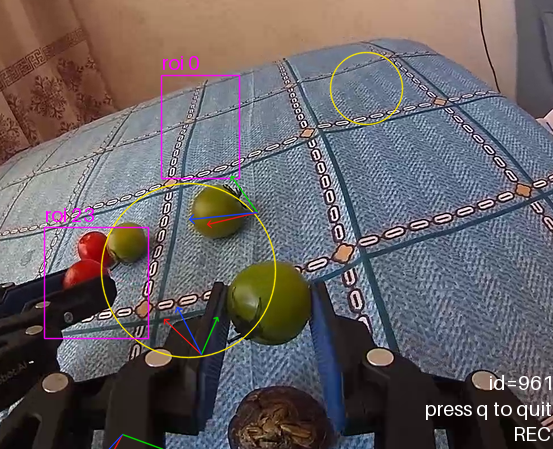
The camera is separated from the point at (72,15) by 92.3cm.
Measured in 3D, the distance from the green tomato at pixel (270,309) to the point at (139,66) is 129.8cm.
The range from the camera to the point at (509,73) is 120.5cm.
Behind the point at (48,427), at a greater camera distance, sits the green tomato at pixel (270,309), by 5.7cm.
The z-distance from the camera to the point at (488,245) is 16.4cm.
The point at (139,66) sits 113.4cm from the camera.
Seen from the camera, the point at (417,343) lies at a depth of 14.1cm.
